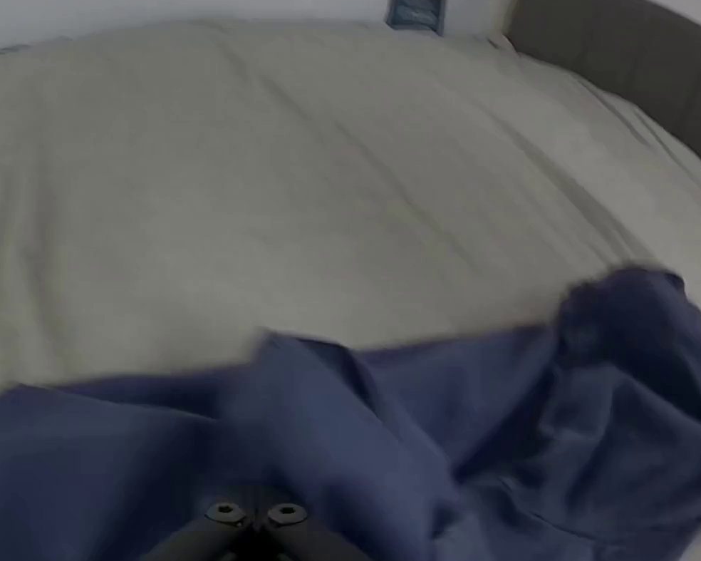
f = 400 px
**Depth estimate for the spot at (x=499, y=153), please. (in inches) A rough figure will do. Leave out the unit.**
15

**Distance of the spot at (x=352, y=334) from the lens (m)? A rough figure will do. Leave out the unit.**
0.20

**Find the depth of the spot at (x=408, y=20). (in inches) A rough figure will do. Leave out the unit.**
41

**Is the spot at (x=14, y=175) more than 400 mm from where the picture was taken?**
no

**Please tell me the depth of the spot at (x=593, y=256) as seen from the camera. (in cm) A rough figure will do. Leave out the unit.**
31

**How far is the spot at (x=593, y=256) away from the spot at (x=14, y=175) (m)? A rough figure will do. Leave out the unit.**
0.46

